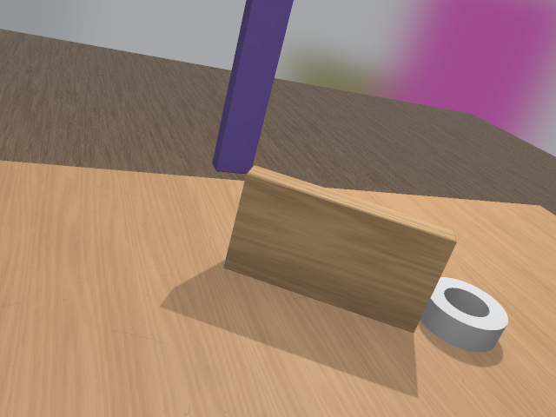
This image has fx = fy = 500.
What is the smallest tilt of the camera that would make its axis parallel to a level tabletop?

25°

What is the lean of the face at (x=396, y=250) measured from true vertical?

0°

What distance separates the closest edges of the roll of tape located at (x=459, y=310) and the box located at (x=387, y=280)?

0.2 inches

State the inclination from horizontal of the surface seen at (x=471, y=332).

90°

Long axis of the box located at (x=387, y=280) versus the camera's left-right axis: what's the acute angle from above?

12°

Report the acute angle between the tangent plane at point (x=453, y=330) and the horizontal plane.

90°

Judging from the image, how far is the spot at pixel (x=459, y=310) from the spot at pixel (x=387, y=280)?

2.3 inches

